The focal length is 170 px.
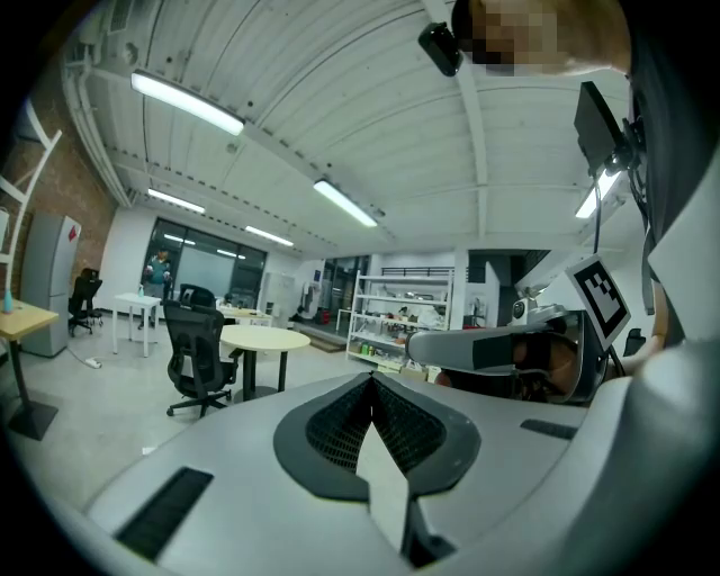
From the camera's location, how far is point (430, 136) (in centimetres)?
130.4

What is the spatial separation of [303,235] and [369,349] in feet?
11.064

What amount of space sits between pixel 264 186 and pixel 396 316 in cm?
337.2

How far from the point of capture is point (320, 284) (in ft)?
20.258

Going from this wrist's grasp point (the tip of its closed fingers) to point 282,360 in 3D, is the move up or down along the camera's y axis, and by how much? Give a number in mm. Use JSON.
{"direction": "down", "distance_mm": 728}

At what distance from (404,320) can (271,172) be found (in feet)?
10.807

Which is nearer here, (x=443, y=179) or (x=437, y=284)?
(x=443, y=179)

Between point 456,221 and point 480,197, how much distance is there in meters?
1.015

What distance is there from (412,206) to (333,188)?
1.376 metres

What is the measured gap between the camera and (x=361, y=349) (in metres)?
3.477

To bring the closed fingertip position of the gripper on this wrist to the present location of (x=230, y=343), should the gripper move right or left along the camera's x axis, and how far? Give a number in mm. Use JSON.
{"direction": "left", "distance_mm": 1086}

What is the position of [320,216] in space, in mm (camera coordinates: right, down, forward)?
(-944, -1480, 3328)

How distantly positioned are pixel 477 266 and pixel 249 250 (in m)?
9.088

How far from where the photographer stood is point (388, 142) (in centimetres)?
146.9

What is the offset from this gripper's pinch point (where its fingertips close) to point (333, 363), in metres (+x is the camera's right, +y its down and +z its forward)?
(-0.620, 1.429, 2.969)

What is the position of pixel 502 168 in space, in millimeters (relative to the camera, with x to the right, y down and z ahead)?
(1553, -1355, 1371)

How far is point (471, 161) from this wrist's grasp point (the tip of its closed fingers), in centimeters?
230.4

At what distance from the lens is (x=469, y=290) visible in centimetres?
666.3

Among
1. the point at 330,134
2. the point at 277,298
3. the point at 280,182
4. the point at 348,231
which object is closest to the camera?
the point at 330,134

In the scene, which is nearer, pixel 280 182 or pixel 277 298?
pixel 280 182

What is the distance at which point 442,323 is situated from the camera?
2662 millimetres

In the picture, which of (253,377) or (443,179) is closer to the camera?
(253,377)

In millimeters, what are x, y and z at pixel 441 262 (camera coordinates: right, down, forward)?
(3243, -1049, 6833)

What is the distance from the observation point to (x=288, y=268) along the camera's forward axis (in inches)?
223.99

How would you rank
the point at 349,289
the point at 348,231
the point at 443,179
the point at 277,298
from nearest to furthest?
the point at 443,179, the point at 348,231, the point at 277,298, the point at 349,289

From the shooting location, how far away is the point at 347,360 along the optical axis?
3400mm

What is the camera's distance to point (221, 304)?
10.506 ft
